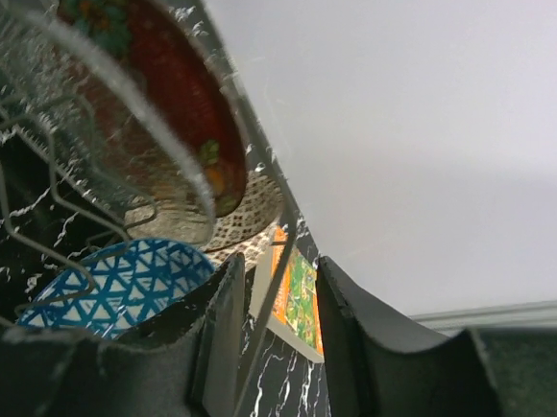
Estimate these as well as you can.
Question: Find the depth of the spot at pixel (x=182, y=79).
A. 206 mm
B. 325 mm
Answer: A

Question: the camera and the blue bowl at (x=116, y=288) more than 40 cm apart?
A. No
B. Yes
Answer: A

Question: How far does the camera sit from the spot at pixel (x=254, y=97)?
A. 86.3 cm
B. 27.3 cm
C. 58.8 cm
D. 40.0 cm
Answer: C

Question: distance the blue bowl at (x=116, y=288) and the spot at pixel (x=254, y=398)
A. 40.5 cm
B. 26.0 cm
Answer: B

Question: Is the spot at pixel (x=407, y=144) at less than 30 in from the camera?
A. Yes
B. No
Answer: A

